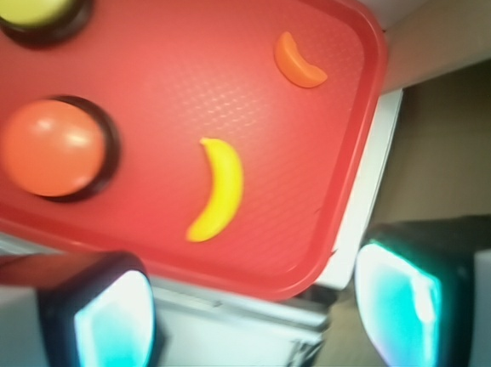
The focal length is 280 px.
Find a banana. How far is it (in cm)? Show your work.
Position in the image: (218, 189)
Opposite edges: (211, 238), (225, 141)
Apparent size = √((225 − 211)² + (238 − 141)²) = 98 px
True size ≈ 8.8 cm
Depth = focal length × true size ÷ apparent size = 280 × 8.8 ÷ 98 = 25.1 cm
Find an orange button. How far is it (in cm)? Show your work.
Position in the image: (51, 148)
Opposite edges: (34, 194), (70, 104)
Apparent size = √((70 − 34)² + (194 − 104)²) = 97 px
True size ≈ 7.4 cm
Depth = focal length × true size ÷ apparent size = 280 × 7.4 ÷ 97 = 21.4 cm
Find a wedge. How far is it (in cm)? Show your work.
Position in the image: (298, 62)
Opposite edges: (276, 42), (315, 86)
Apparent size = √((315 − 276)² + (86 − 42)²) = 59 px
True size ≈ 5.7 cm
Depth = focal length × true size ÷ apparent size = 280 × 5.7 ÷ 59 = 27.1 cm
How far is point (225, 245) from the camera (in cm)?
26.6
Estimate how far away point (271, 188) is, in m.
0.275
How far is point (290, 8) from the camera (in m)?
0.275
